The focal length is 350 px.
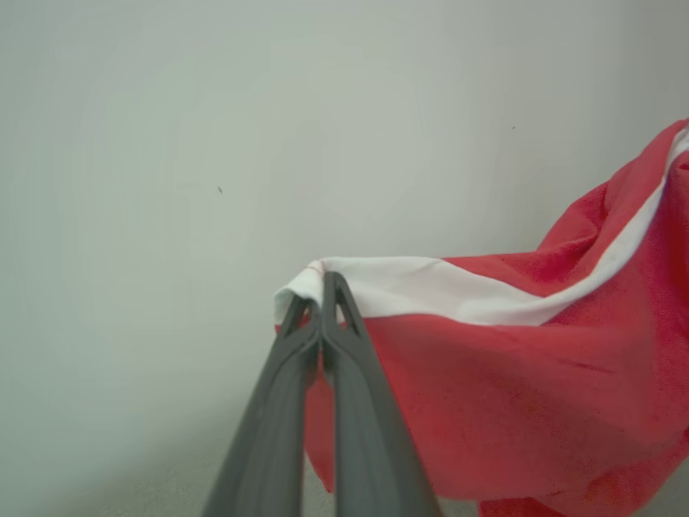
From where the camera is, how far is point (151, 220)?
0.410 metres

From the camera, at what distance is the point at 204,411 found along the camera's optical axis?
48.5 cm

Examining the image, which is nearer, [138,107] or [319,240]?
[138,107]

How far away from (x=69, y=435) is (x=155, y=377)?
0.120 meters

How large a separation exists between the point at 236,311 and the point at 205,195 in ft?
0.552

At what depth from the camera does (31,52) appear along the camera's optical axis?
32.1 cm

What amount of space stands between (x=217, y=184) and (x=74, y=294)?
215mm

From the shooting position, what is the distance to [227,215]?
1.513 ft

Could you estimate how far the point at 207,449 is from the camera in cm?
34.4

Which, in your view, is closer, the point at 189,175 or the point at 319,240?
the point at 189,175

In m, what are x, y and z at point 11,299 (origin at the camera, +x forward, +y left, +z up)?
(0.339, 0.364, -0.044)

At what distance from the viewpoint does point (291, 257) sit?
525 millimetres

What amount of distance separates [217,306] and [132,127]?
0.246m

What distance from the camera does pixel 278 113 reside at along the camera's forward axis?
470 mm

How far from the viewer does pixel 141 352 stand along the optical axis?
0.424 meters

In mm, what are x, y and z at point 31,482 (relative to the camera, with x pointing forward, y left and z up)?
(367, 385, -277)

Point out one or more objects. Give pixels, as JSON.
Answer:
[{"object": "garment", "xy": [539, 373]}]

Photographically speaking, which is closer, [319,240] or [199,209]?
[199,209]
